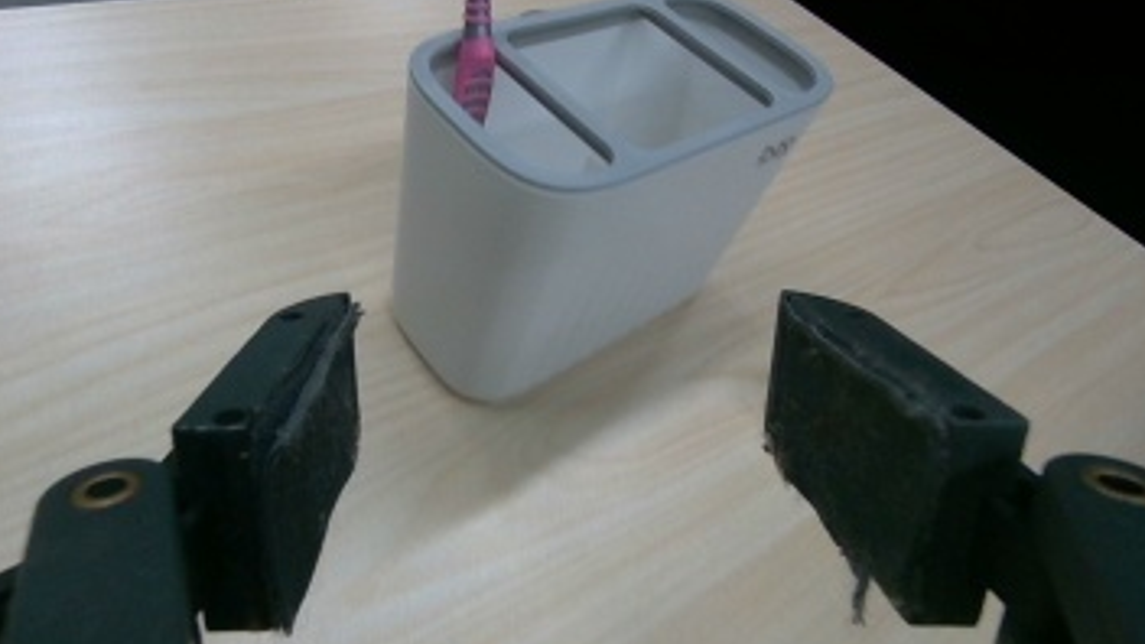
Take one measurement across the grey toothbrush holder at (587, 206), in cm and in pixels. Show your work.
Real span: about 16.9 cm
Edges: (393, 261), (789, 42)
Apparent span = sqrt((789 - 393)^2 + (261 - 42)^2) = 453 px
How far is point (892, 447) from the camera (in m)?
0.074
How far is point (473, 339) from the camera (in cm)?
24.0
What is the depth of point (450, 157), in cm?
19.8
